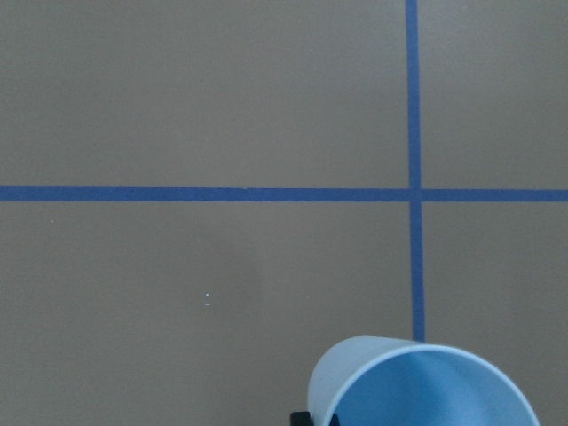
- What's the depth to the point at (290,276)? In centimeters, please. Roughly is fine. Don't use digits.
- thirty centimetres
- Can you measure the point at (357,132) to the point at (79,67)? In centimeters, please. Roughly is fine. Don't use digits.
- twenty-one centimetres
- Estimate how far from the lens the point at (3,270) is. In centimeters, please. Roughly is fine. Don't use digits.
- twenty-eight centimetres
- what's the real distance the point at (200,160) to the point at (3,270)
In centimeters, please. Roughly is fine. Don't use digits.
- fifteen centimetres
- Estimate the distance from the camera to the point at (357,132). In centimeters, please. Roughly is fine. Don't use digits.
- thirty-two centimetres
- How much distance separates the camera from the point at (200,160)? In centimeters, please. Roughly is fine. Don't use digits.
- thirty centimetres
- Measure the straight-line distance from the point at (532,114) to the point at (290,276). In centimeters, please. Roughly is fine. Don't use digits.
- twenty-four centimetres
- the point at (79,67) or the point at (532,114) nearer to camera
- the point at (79,67)
